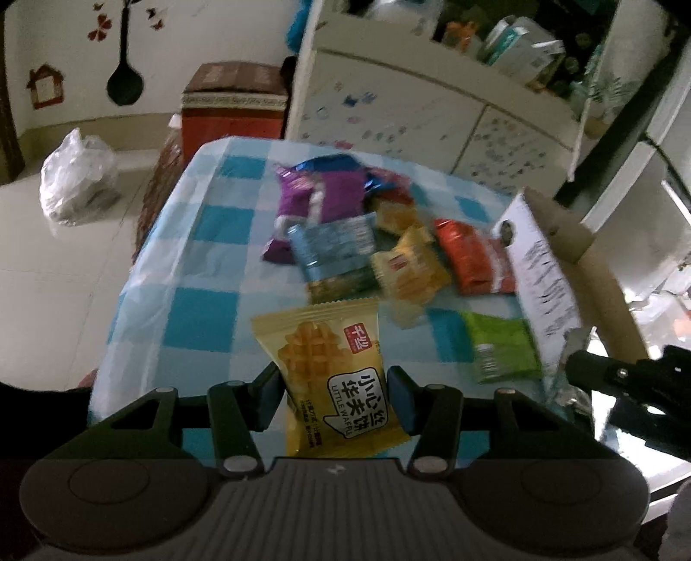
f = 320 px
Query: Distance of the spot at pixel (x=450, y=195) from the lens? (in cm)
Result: 43.6 cm
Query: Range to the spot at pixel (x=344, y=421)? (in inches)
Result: 5.2 in
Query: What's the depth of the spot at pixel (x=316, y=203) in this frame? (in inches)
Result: 10.6 in
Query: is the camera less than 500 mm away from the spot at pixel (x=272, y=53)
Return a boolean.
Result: false
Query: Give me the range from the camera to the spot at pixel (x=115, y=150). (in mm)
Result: 773 mm
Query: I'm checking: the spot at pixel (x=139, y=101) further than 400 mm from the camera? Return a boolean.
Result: true
